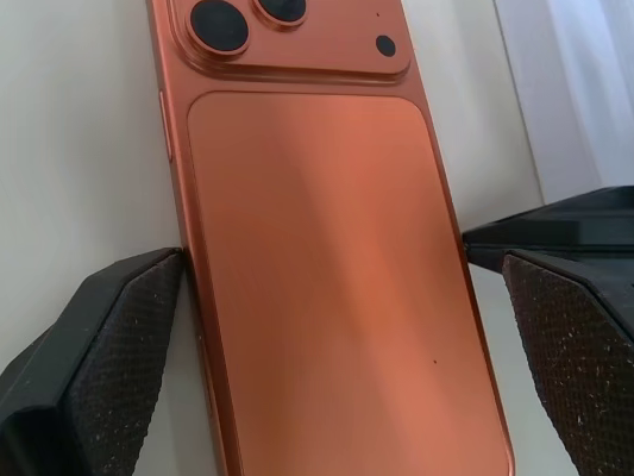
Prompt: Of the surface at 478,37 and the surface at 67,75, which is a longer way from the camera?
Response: Measured from the camera, the farther of the surface at 478,37 and the surface at 67,75 is the surface at 478,37.

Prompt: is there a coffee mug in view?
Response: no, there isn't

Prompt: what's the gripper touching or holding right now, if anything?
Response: an orange phone

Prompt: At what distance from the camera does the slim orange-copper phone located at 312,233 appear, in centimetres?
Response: Measured from the camera, the slim orange-copper phone located at 312,233 is 10.0 centimetres away.

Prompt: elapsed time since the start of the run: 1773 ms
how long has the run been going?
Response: it's been going for 1773 ms.

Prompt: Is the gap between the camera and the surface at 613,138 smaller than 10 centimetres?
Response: No

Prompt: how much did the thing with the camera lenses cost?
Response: can't tell from the photo

